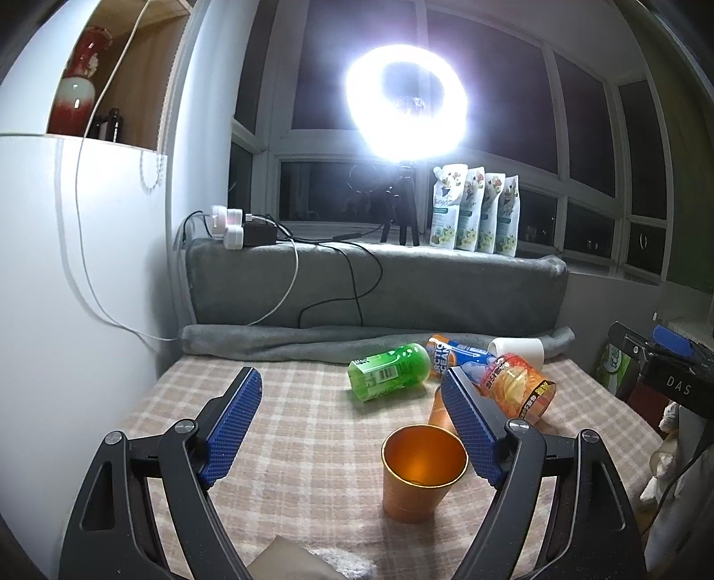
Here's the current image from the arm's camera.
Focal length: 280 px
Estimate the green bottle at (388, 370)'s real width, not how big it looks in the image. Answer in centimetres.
Around 5.9 centimetres across.

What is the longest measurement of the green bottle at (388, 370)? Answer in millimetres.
close to 126 millimetres

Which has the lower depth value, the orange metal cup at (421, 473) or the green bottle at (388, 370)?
The orange metal cup is closer to the camera.

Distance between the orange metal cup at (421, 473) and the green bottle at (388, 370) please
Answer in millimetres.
167 millimetres

